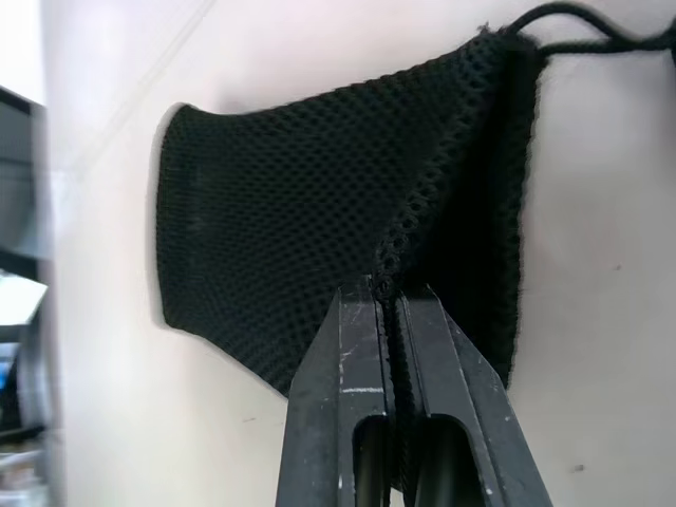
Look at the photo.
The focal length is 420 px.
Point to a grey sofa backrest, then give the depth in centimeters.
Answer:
I can't see the grey sofa backrest here.
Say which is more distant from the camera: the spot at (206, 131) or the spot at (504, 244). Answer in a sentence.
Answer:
The spot at (206, 131) is further.
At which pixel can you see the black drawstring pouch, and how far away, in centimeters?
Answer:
(316, 231), 12 cm
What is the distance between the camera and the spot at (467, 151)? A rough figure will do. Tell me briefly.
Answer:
Approximately 9 cm.
